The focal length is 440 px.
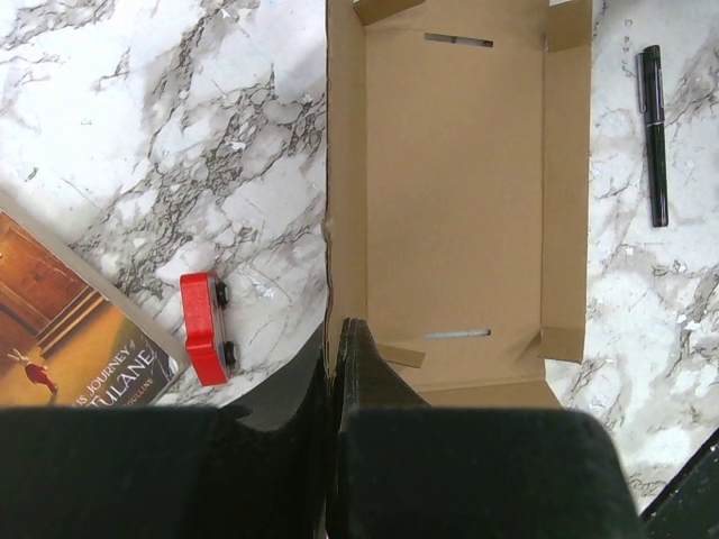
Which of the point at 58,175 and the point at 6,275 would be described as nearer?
the point at 6,275

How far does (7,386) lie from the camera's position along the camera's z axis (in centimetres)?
25.7

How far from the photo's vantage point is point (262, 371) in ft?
0.96

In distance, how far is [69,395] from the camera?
0.26 meters

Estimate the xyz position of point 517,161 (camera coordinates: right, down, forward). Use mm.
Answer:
(105, -78, 301)

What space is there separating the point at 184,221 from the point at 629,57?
33.9 centimetres

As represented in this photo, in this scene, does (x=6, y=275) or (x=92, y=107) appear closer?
(x=6, y=275)

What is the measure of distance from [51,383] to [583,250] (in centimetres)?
34.4

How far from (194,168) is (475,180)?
185 mm

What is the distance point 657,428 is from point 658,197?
0.17 metres

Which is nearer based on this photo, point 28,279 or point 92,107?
point 28,279

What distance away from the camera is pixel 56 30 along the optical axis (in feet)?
0.89

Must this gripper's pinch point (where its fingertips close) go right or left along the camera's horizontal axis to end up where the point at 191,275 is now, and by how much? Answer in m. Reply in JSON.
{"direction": "left", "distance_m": 0.091}

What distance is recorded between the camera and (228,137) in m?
0.29

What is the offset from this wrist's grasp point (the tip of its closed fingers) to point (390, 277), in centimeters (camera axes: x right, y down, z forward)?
(2.5, -1.7, 14.0)

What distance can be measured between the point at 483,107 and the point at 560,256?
114 mm

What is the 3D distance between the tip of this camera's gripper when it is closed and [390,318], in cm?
14.5

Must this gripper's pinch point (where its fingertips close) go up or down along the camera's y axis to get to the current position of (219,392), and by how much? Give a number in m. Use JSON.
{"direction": "down", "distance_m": 0.059}

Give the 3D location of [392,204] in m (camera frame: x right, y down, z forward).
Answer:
(0.019, -0.046, 0.286)

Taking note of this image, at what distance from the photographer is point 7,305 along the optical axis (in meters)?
0.25

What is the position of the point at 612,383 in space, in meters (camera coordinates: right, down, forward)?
(0.185, 0.080, 0.325)

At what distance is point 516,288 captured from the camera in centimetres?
30.7

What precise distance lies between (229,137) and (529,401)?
267 mm

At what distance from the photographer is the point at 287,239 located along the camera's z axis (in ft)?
0.96

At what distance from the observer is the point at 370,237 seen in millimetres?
284
